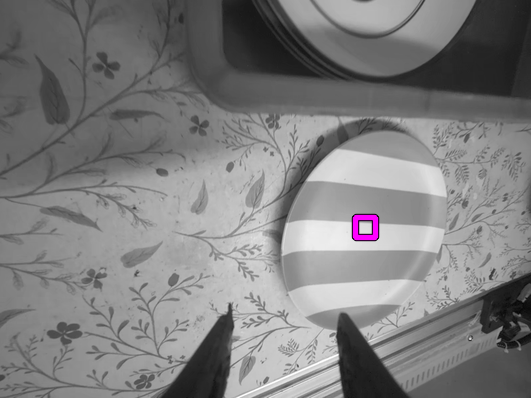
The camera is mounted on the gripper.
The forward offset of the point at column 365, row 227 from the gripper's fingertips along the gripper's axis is 133 millimeters.
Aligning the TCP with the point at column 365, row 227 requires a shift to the right.
